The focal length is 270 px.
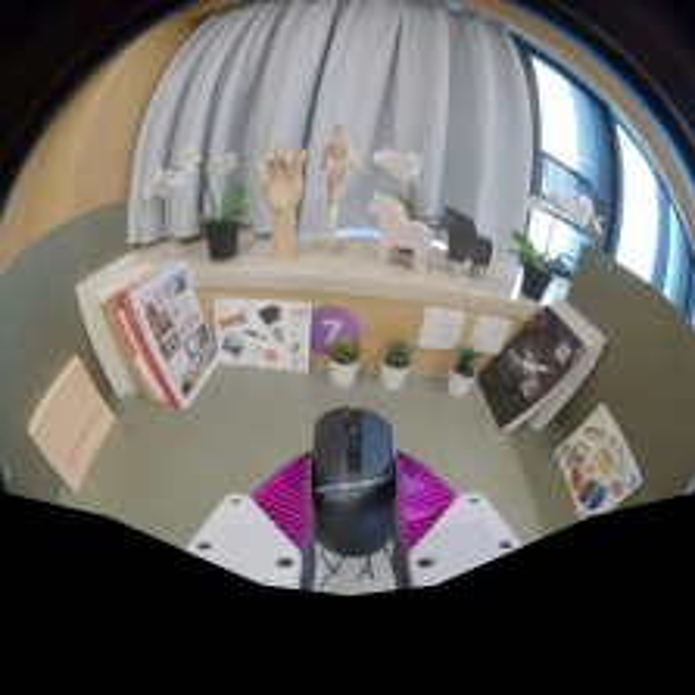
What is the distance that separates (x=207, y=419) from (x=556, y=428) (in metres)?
0.730

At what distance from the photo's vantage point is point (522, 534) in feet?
0.895

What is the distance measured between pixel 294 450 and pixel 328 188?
0.541 meters

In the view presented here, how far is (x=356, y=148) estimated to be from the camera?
25.79 inches

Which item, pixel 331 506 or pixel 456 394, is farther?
pixel 456 394

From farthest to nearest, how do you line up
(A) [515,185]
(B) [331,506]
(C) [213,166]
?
(A) [515,185] > (C) [213,166] > (B) [331,506]

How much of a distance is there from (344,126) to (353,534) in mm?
672

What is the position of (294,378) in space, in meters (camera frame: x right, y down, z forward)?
(-0.108, 0.063, 0.548)

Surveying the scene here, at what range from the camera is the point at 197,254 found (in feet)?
1.872

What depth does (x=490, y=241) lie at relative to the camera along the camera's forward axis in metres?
0.514

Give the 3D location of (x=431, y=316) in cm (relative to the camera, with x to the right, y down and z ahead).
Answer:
(16.5, -6.1, 51.6)

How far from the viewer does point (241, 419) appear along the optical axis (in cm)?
44.3

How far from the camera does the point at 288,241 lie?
0.508 meters

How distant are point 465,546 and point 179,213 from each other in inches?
33.66

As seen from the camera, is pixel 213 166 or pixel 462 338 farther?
pixel 213 166

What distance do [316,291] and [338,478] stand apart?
16.61 inches

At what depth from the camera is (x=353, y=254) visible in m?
0.612

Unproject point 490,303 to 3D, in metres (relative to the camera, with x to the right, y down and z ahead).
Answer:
(0.293, -0.090, 0.499)

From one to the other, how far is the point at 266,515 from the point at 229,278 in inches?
19.23

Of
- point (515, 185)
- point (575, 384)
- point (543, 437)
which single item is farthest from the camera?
point (515, 185)

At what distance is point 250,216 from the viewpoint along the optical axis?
0.724m

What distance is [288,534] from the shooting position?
76mm

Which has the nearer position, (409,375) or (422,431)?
(422,431)
